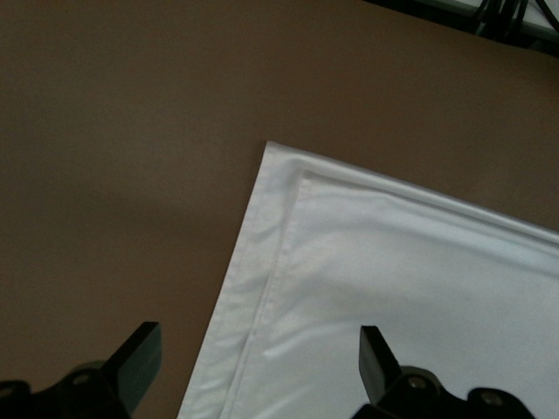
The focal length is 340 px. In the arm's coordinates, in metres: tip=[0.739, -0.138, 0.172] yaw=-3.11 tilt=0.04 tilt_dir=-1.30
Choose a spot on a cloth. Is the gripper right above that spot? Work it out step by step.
Cloth: pixel (344, 248)
Spot straight below the gripper: (273, 268)
Offset right in the image ≈ 0.070 m
Offset up in the image ≈ 0.020 m
Image right, in the arm's axes = (cos(yaw), sin(yaw)) = (cos(-3.11), sin(-3.11)) = (-1.000, -0.032)
Image up, in the arm's axes = (-sin(yaw), cos(yaw)) = (0.032, -1.000)
Move = offset right × image right + offset up × image up = 0.070 × (-1.000, -0.032) + 0.020 × (0.032, -1.000) = (-0.069, -0.022) m
Target = tip + move = (0.739, -0.138) + (-0.069, -0.022) = (0.670, -0.160) m
Distance to move = √((-0.069)² + (-0.022)²) = 0.072 m
Lined up (within 0.02 m)? 0.072 ≥ 0.02, so no
